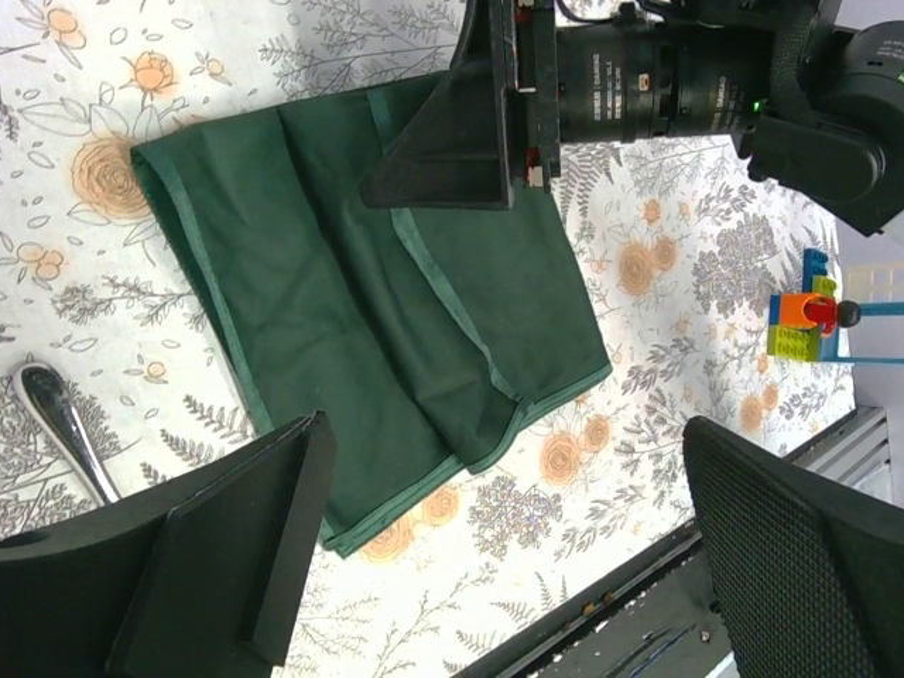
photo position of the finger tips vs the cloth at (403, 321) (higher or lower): Lower.
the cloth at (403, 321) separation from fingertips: 23.2 centimeters.
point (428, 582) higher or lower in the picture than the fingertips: Lower.
